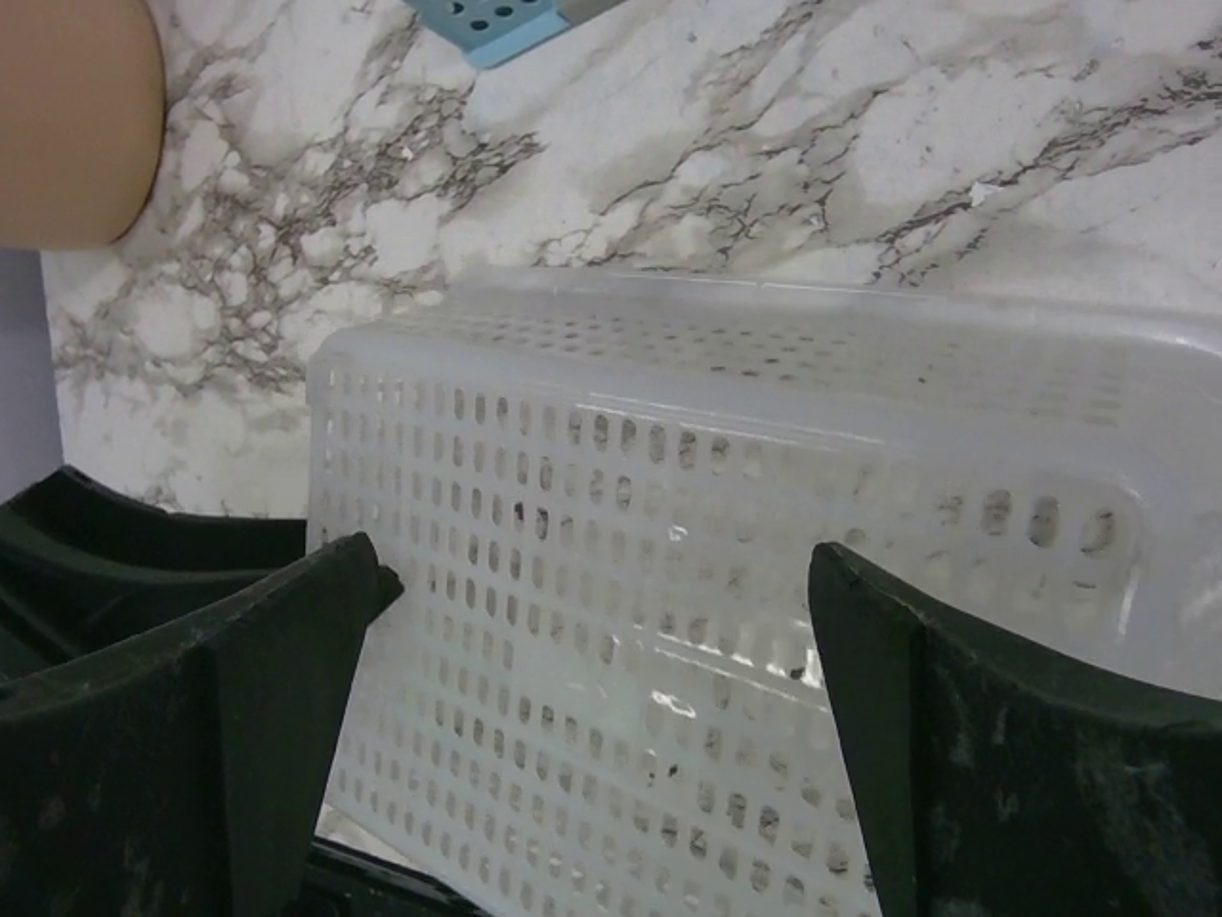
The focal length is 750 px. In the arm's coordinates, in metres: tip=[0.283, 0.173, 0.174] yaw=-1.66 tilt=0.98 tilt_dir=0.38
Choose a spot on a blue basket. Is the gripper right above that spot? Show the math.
Blue basket: at (493, 29)
Where the gripper would land: (840, 499)
Gap right in the image ≈ -0.150 m
Gap up in the image ≈ 0.211 m
Image right, in the arm's axes = (cos(yaw), sin(yaw)) = (cos(-1.66), sin(-1.66)) = (-0.089, -0.996)
Image up, in the arm's axes = (-sin(yaw), cos(yaw)) = (0.996, -0.089)
Move = gap right × image right + gap up × image up = -0.150 × (-0.089, -0.996) + 0.211 × (0.996, -0.089) = (0.224, 0.131) m
Goal = tip + move = (0.283, 0.173) + (0.224, 0.131) = (0.507, 0.304) m
Distance to move = √(0.224² + 0.131²) = 0.259 m
Lined up (within 0.02 m)? 0.259 ≥ 0.02, so no
